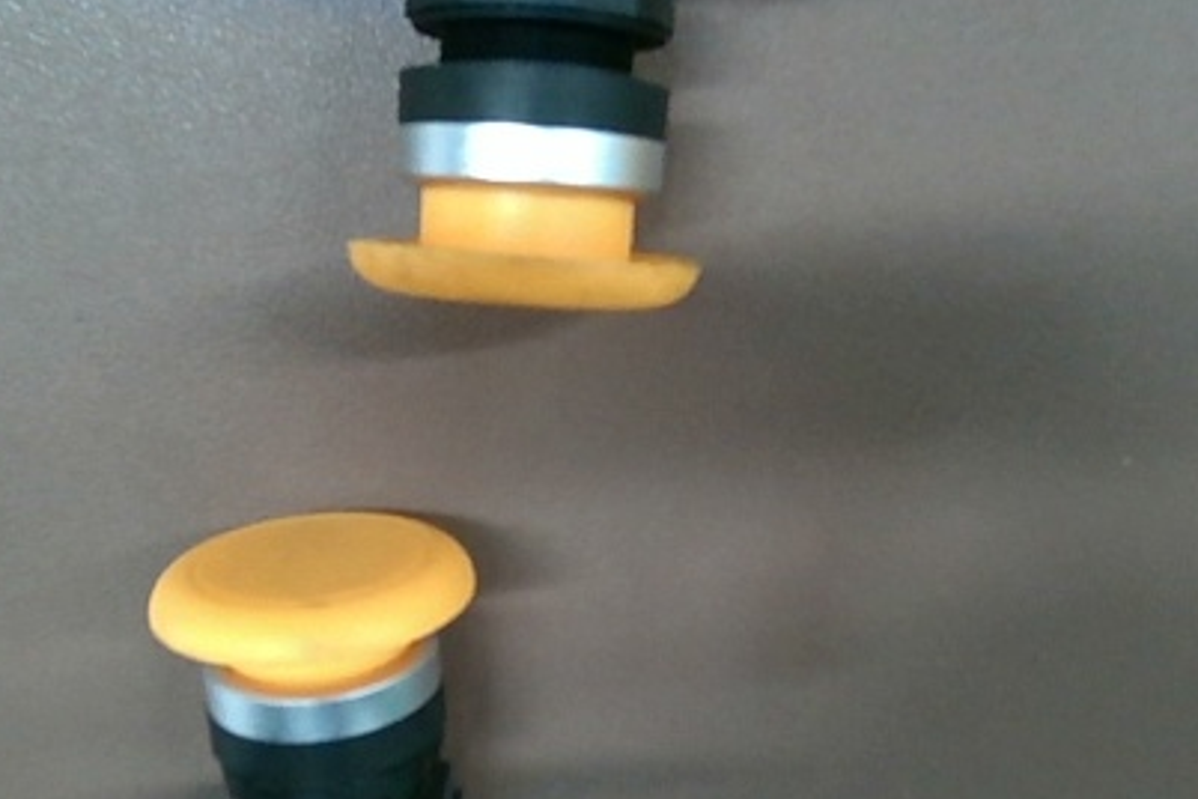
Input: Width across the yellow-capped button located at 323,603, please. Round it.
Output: 4 cm
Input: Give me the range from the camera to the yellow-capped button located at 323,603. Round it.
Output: 13 cm
